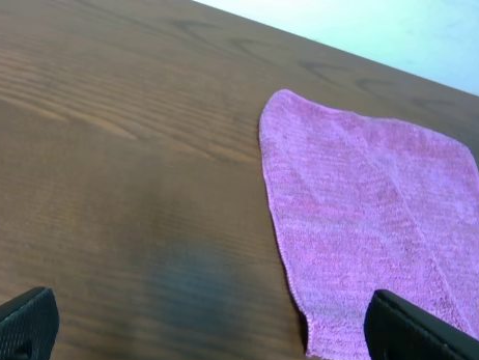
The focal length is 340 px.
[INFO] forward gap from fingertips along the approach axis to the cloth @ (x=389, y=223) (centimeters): 20
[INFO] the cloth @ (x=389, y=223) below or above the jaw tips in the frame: above
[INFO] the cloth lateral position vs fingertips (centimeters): 17 to the right
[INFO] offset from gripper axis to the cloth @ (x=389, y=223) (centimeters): 17 to the right; 10 down
